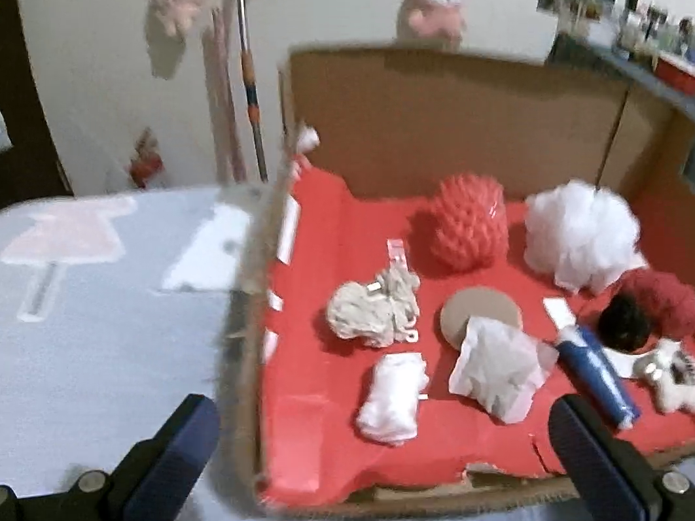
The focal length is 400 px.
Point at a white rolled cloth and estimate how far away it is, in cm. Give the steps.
Location: (391, 399)
Opposite edges: (368, 391), (419, 402)
Span in pixels = √((419 - 368)² + (402 - 391)²) = 52 px
Actual span ≈ 2.7 cm
Depth = focal length × actual span / span in pixels = 400 × 2.7 / 52 = 20.8 cm
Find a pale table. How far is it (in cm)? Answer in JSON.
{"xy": [54, 353], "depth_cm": 21.7}
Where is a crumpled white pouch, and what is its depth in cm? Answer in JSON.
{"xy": [496, 369], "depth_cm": 21.5}
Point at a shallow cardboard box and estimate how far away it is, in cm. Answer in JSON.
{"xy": [447, 104], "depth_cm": 28.7}
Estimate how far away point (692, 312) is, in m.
0.243
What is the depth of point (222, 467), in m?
0.187
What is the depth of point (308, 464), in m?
0.178
